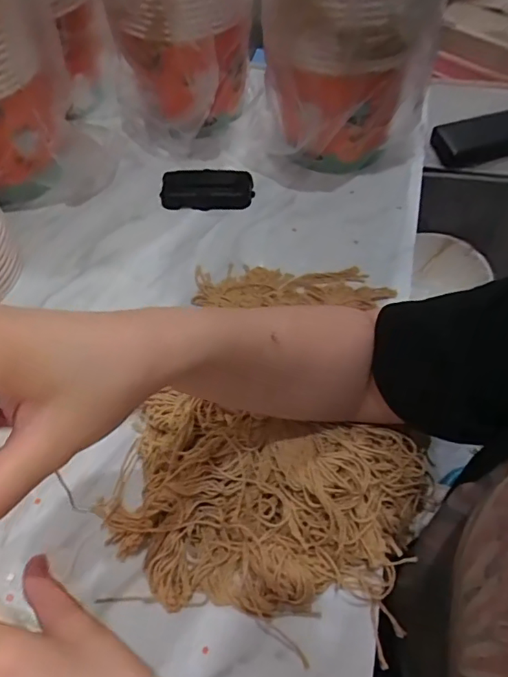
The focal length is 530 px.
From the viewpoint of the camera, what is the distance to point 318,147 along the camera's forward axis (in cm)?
61.6

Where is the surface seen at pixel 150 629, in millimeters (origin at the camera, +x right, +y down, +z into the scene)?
(-76, 214, 383)

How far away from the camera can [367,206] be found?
2.057 feet

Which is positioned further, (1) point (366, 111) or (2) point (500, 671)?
(1) point (366, 111)

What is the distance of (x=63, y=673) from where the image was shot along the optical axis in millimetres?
219

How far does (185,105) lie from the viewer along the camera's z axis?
643 mm

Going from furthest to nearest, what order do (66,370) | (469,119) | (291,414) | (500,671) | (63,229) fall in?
(469,119), (63,229), (291,414), (500,671), (66,370)

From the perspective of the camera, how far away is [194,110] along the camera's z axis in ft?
2.05

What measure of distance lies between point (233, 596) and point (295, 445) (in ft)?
0.40

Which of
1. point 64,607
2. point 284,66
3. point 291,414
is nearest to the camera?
point 64,607

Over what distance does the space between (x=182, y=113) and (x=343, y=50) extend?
0.697ft

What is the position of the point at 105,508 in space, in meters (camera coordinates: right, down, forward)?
(-0.123, 0.142, 0.437)

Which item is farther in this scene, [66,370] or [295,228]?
[295,228]

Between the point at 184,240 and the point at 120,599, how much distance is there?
381 millimetres

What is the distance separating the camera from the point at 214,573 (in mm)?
397

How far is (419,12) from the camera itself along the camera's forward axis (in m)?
0.53

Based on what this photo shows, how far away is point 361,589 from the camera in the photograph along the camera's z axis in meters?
0.39

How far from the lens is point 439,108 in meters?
0.80

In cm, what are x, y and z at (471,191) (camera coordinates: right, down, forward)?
(30.4, -20.4, 75.7)

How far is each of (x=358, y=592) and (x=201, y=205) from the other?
0.44 meters

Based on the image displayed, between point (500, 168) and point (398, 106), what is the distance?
259 millimetres

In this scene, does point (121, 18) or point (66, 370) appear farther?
point (121, 18)

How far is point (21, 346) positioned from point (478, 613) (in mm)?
311
